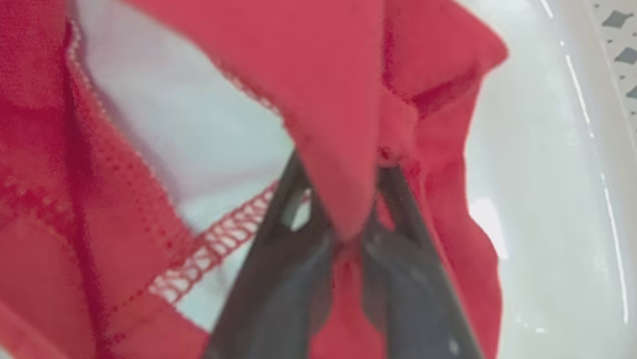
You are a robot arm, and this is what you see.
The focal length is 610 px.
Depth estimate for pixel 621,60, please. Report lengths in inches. 7.8 inches
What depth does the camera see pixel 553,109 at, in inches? 8.7 inches
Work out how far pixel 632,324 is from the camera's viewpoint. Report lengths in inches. 8.2 inches
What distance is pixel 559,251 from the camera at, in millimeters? 227 millimeters
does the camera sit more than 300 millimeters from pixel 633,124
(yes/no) no
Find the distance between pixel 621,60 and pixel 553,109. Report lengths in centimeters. 3.2 centimeters
